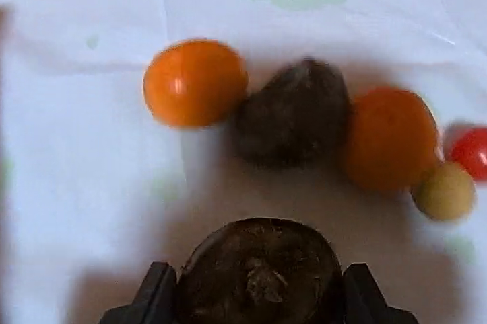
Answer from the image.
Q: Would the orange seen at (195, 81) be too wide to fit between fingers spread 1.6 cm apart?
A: Yes.
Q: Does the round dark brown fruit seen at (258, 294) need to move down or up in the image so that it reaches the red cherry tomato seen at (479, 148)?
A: Up.
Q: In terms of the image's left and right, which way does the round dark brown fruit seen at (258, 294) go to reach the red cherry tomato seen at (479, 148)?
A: Right.
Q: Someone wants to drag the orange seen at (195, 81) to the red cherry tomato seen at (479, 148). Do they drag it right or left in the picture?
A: Right.
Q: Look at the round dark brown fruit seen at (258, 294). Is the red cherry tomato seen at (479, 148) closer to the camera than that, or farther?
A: Farther.
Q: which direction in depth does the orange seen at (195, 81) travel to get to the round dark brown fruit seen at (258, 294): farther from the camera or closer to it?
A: Closer.
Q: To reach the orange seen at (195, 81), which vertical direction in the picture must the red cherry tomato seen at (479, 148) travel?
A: Up.
